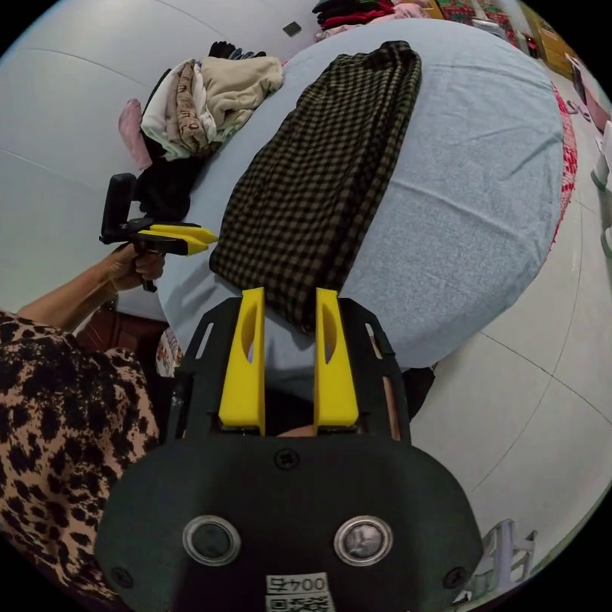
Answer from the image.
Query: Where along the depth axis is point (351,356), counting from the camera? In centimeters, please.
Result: 8.2
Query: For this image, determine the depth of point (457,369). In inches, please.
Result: 28.7
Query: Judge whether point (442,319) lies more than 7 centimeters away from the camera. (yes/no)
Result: yes
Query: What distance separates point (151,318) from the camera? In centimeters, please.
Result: 109.1
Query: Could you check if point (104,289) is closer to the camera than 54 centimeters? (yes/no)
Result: yes
